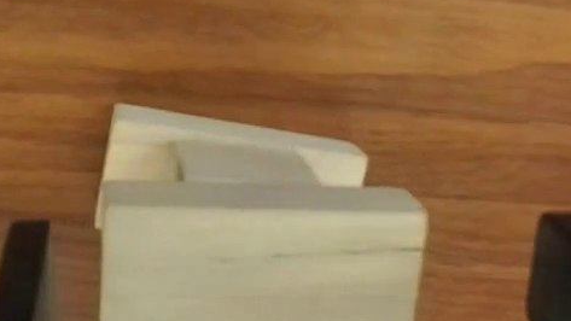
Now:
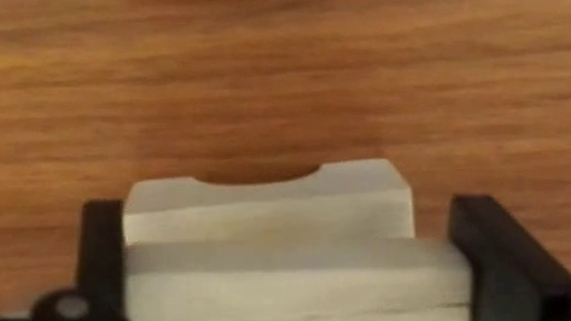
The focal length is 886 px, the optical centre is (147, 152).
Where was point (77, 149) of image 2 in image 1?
out of view
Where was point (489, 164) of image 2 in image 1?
out of view
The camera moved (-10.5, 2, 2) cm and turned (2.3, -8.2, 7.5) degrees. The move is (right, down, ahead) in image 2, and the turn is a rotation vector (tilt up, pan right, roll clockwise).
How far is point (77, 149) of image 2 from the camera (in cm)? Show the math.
In image 1: out of view, so can't triangulate
Estimated depth ≈ 22.0 cm
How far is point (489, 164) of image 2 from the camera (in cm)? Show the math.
In image 1: out of view, so can't triangulate
Estimated depth ≈ 21.0 cm
